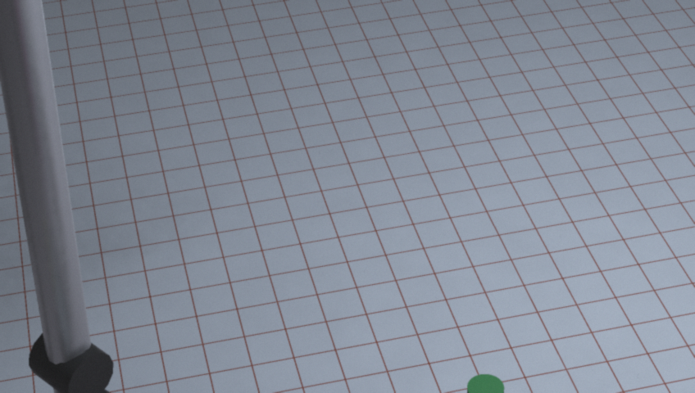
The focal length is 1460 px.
Prompt: What's the depth to the spot at (150, 237)? (in m) Number only.
Response: 1.63

Prompt: depth of the spot at (657, 23)
(in m) Number only.
Response: 1.95

Prompt: Say the depth of the spot at (35, 345). (in m) Number only.
Response: 1.33

Prompt: does the camera sit more than 0.65 meters from the spot at (167, 323)
Response: Yep.

